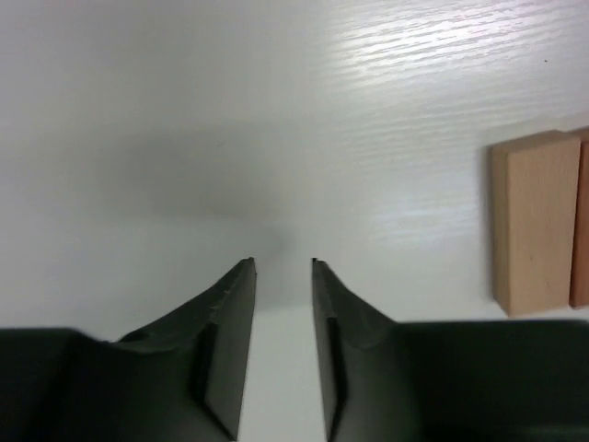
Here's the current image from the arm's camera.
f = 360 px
From the lens, the point at (140, 158) is about 6.3 in away.
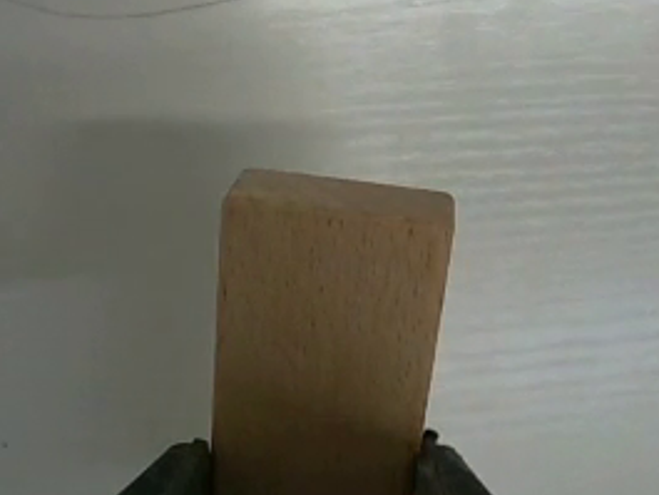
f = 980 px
From the lens, the point at (83, 13) is about 6.6 in away.
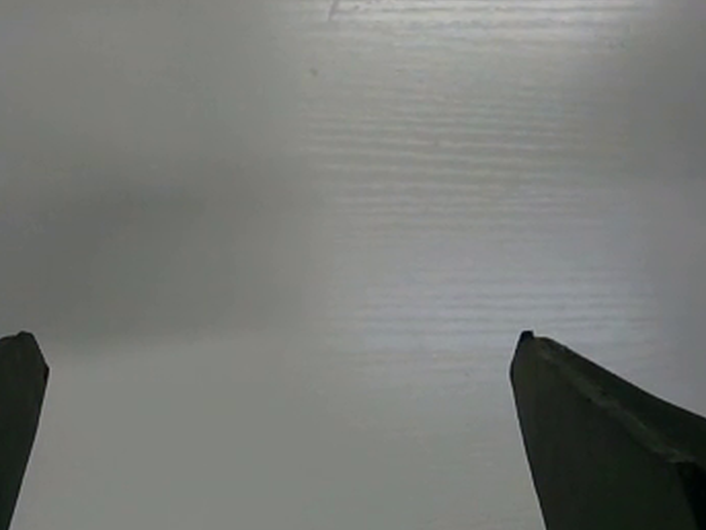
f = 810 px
From the lens, the point at (672, 33) is about 10.0 in away.
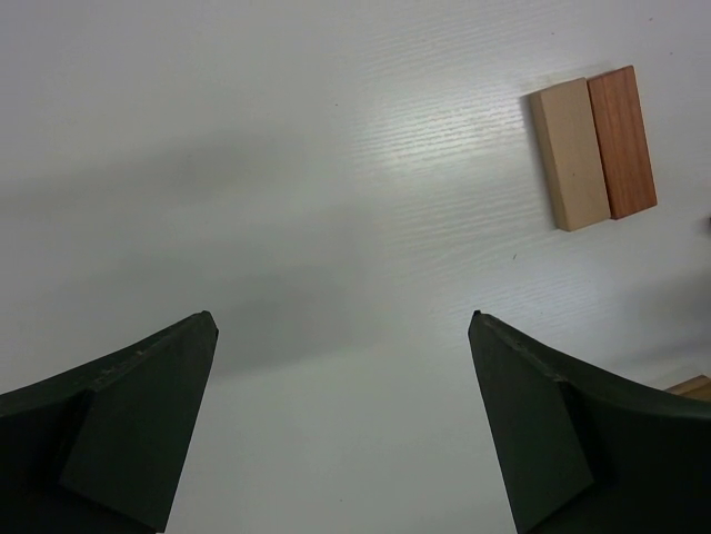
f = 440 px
From the lens, the point at (276, 464) is about 12.4 in away.
